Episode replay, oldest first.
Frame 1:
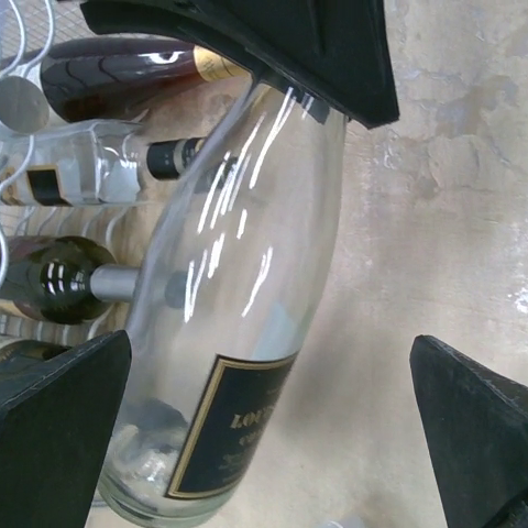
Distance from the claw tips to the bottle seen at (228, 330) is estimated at 42 millimeters.
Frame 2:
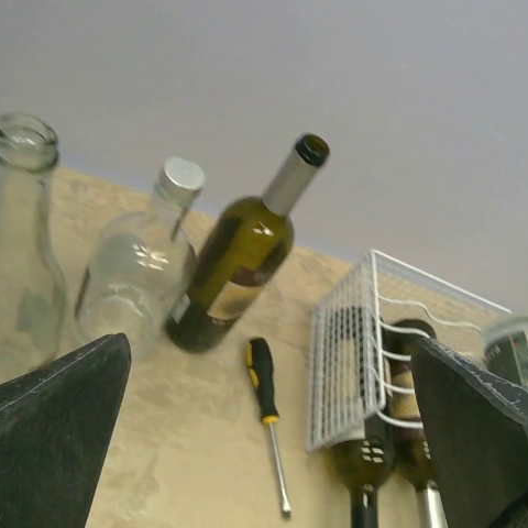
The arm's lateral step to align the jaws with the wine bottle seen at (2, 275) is 164 millimeters left.
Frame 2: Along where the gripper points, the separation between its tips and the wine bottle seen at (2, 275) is 100 millimeters.
